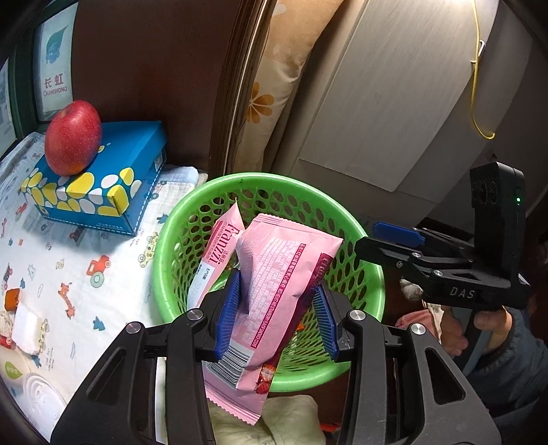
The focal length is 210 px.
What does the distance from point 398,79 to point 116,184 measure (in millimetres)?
598

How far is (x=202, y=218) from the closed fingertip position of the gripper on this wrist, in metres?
0.172

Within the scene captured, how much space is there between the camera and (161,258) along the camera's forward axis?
0.590ft

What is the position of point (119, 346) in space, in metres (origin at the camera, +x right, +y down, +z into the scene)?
(-0.056, 0.045, 0.050)

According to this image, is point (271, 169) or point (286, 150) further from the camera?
point (271, 169)

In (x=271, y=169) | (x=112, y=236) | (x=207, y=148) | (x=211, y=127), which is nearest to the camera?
(x=112, y=236)

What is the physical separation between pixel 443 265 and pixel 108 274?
13.14 inches

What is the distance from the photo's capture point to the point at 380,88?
1.309 ft

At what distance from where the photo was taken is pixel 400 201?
2.300ft

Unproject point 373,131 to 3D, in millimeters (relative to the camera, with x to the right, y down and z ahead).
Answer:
(265, -245, 495)

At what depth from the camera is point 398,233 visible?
7.91 inches

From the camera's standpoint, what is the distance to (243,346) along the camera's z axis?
97mm

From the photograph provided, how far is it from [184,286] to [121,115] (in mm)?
289

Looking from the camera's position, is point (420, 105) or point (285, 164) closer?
point (420, 105)

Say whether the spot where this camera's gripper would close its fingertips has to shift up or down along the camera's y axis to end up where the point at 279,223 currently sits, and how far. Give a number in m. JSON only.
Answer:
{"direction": "up", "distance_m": 0.034}

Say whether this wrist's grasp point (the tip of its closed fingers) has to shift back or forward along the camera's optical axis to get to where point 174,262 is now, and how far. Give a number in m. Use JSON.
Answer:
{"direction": "forward", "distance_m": 0.075}

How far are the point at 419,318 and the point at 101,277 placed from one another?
2.582ft

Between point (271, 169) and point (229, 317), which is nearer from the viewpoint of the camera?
point (229, 317)

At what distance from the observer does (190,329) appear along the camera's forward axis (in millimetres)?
66

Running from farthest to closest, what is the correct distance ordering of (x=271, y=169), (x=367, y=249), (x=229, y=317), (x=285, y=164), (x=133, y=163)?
1. (x=271, y=169)
2. (x=285, y=164)
3. (x=133, y=163)
4. (x=367, y=249)
5. (x=229, y=317)

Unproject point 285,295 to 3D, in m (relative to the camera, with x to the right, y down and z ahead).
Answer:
(0.005, 0.037, 0.101)

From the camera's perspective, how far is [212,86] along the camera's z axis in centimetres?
23.3

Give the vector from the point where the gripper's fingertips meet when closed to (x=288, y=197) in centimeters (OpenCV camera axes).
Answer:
(1.9, -7.1, 18.7)

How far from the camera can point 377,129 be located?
49.0cm

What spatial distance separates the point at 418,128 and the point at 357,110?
0.201 meters

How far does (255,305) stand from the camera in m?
0.102

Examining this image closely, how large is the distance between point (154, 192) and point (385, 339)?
1.082ft
